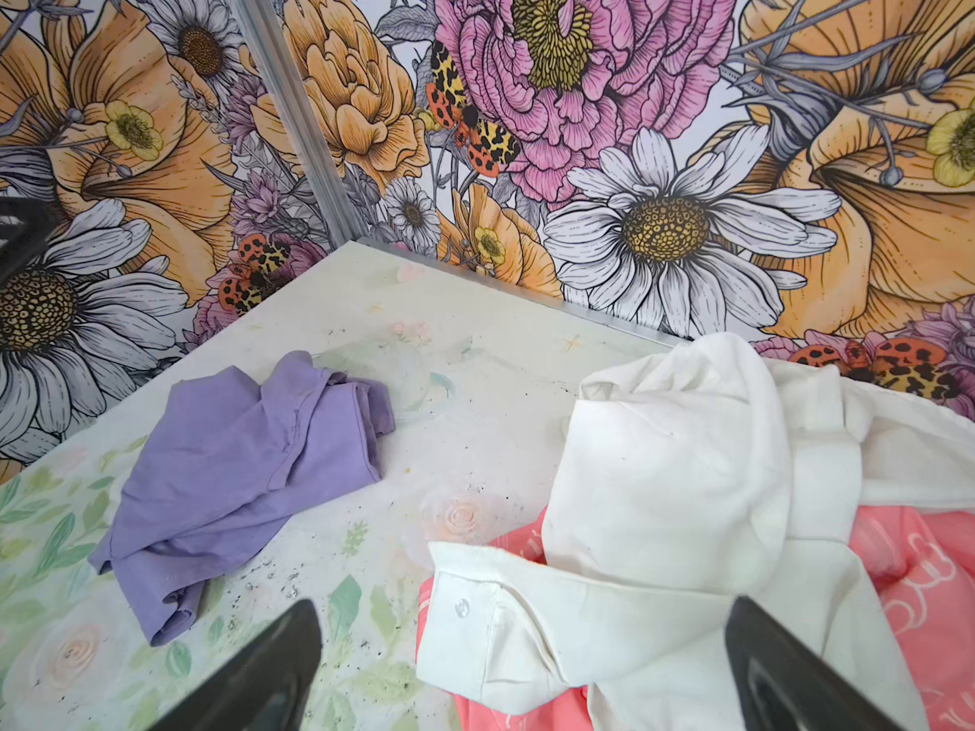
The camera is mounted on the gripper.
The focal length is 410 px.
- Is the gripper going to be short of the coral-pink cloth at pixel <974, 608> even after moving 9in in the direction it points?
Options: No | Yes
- No
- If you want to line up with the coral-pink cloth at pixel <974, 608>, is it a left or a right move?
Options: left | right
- right
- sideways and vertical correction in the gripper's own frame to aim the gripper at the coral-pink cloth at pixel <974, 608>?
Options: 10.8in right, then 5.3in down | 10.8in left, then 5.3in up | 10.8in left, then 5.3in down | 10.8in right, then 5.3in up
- 10.8in right, then 5.3in down
